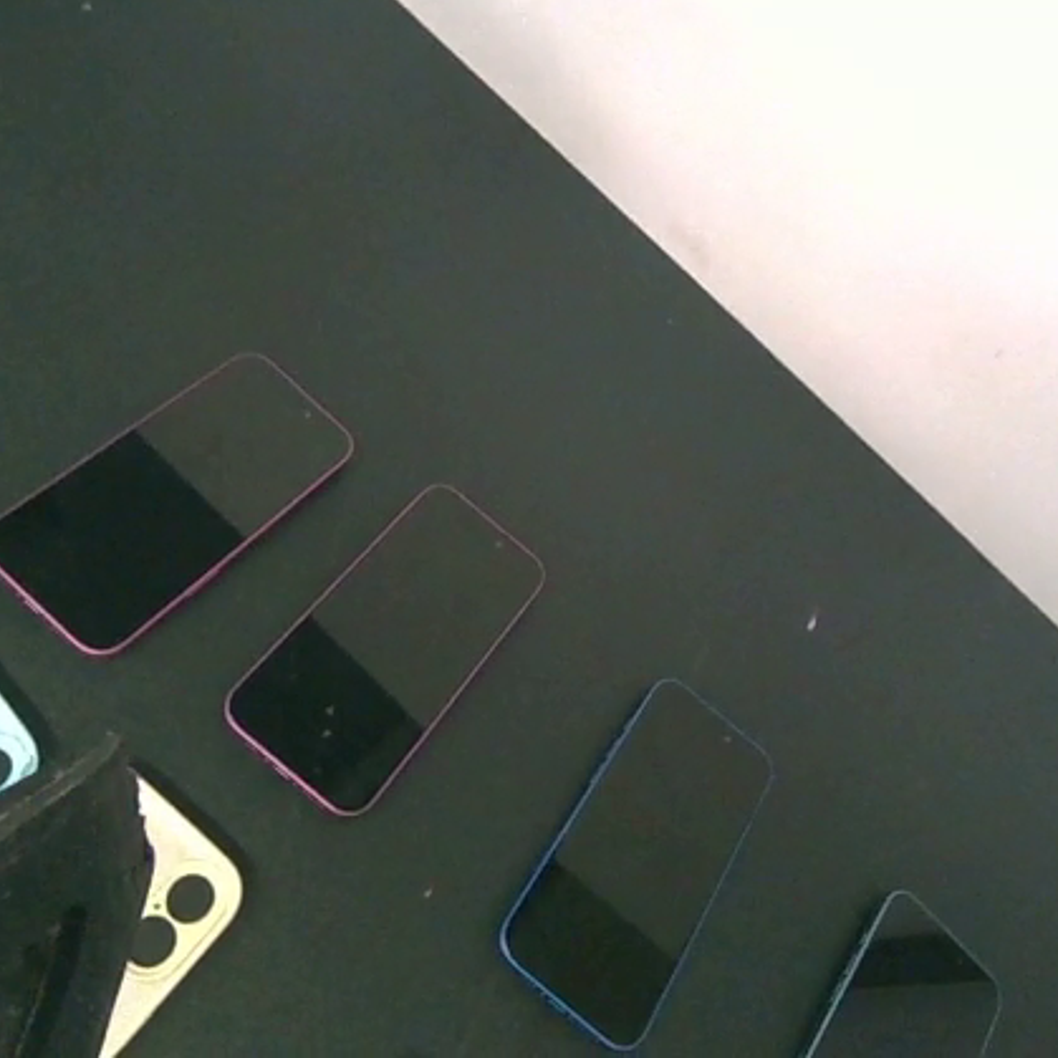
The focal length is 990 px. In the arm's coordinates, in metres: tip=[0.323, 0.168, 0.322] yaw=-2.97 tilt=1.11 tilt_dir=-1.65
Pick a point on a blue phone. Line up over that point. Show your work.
Blue phone: at (604, 920)
Going straight down, the gripper lands at: (196, 1022)
Gap right in the image ≈ 0.149 m
Gap up in the image ≈ 0.042 m
Image right, in the arm's axes = (cos(yaw), sin(yaw)) = (cos(-2.97), sin(-2.97)) = (-0.985, -0.171)
Image up, in the arm's axes = (-sin(yaw), cos(yaw)) = (0.171, -0.985)
Move = gap right × image right + gap up × image up = 0.149 × (-0.985, -0.171) + 0.042 × (0.171, -0.985) = (-0.140, -0.067) m
Target = tip + move = (0.323, 0.168) + (-0.140, -0.067) = (0.183, 0.101) m
Length of the move = √((-0.140)² + (-0.067)²) = 0.155 m
Lined up before the move (within 0.02 m)? 0.155 ≥ 0.02, so no
